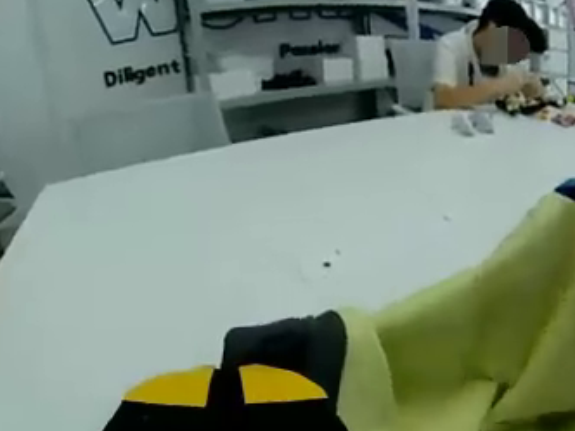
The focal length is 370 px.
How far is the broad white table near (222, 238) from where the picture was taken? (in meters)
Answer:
0.531 m
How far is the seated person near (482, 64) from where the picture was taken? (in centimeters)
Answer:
131.0 cm
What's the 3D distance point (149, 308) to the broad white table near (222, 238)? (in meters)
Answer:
0.170 m
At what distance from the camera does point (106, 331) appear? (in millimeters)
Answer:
354 mm
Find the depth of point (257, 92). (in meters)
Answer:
2.033 m
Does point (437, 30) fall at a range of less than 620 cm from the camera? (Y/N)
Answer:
Y
